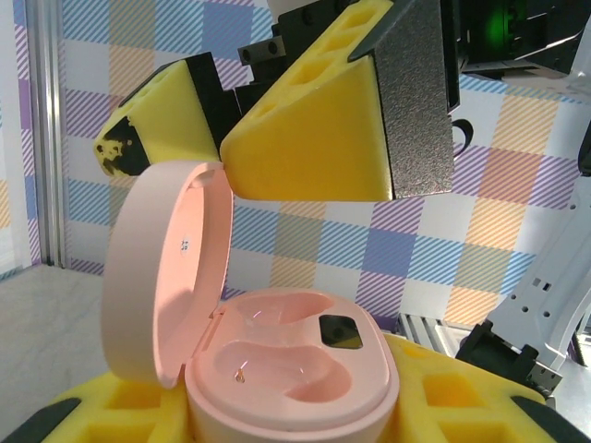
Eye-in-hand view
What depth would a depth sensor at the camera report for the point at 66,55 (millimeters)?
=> ~678 millimetres
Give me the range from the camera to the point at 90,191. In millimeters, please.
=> ~743 millimetres
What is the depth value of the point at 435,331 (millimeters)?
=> ~663 millimetres
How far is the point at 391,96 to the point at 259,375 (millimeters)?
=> ~62 millimetres
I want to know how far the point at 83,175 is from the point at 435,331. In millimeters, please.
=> ~754 millimetres
